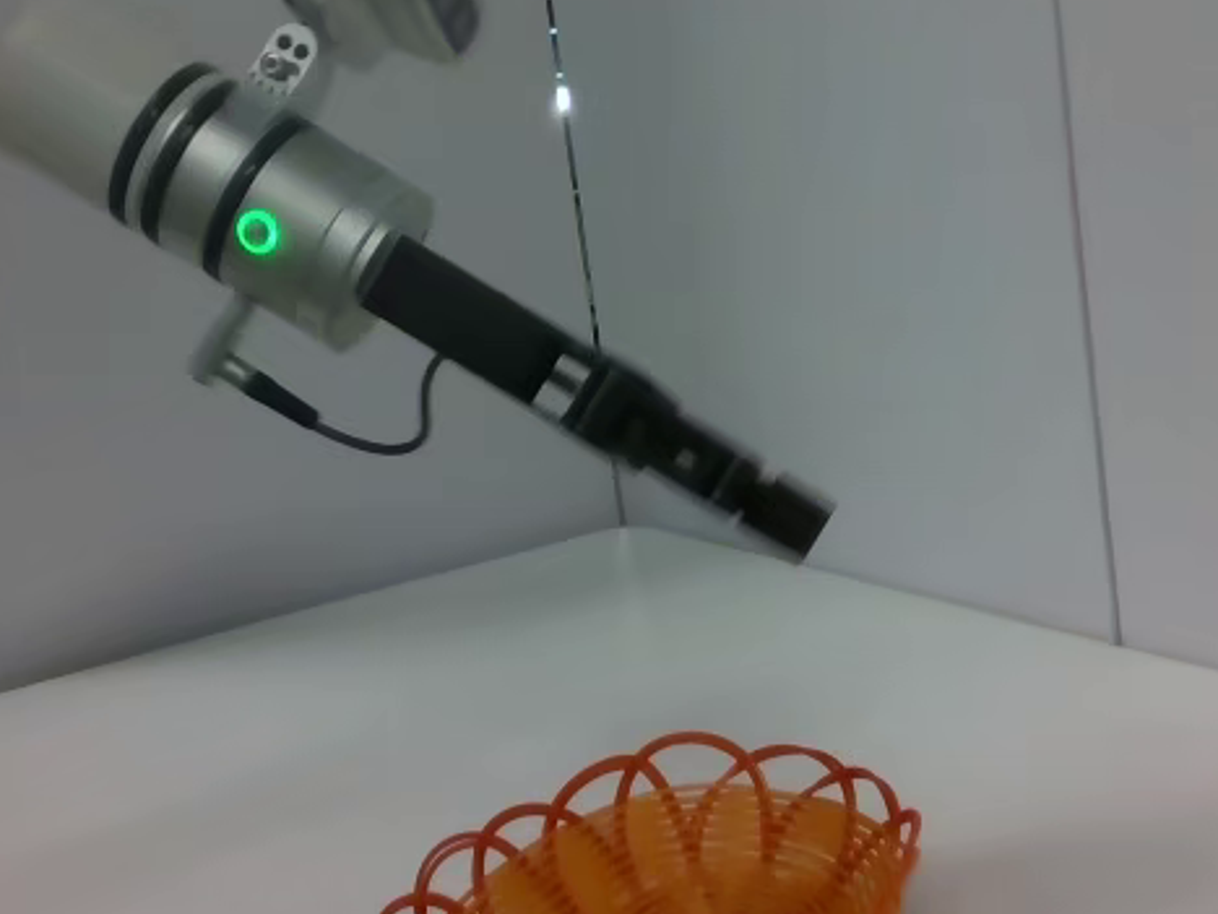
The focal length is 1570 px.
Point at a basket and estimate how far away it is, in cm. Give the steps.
Pixel: (737, 865)
Edge pixels: (441, 844), (917, 844)
Span in pixels = 917 - 441 = 476 px
Actual span ~ 14.5 cm
Distance from the camera = focal length * actual span / span in pixels = 1570 * 14.5 / 476 = 47.8 cm
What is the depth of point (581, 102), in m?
0.998
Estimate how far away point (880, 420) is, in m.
0.795
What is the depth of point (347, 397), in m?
0.961
